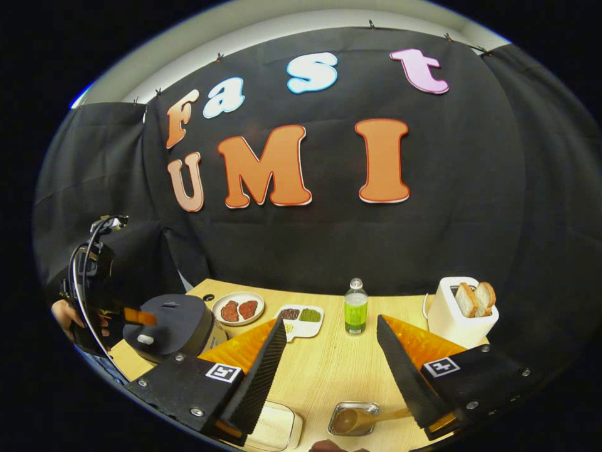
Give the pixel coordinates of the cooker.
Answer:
(173, 326)

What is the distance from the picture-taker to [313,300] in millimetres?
682

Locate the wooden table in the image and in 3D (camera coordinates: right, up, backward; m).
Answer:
(331, 370), at (0.058, -0.385, -0.354)

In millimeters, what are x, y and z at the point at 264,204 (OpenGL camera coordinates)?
(-135, 87, -722)

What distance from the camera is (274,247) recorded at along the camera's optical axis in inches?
30.20

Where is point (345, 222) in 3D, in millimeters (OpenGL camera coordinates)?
(144, 13, -646)

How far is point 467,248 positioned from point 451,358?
2.231 ft

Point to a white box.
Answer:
(274, 427)

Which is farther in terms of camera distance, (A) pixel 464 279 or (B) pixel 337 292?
(B) pixel 337 292

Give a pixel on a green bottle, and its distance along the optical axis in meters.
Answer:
(355, 307), 0.429 meters

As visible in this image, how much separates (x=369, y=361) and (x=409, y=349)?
41.1cm

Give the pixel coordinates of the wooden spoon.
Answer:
(355, 420)

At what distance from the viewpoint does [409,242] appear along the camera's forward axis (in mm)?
591

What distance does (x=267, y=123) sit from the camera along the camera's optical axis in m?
0.612

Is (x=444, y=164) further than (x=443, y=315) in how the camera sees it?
Yes

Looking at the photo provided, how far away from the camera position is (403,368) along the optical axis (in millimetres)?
70

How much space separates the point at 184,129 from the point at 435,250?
1.184m

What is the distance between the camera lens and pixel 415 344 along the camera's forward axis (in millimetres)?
85

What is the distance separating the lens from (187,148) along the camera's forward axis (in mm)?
754

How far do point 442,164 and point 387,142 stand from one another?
0.633ft

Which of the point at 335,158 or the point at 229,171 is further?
the point at 229,171

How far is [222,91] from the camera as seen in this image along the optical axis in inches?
23.59
